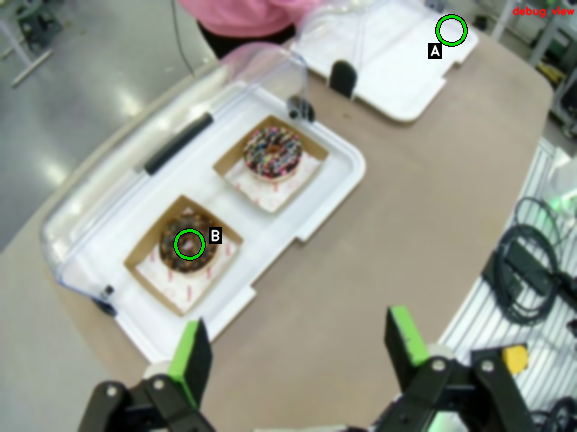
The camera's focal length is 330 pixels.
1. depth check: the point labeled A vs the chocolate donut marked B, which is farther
point labeled A
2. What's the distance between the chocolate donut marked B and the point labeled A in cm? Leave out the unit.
83.0
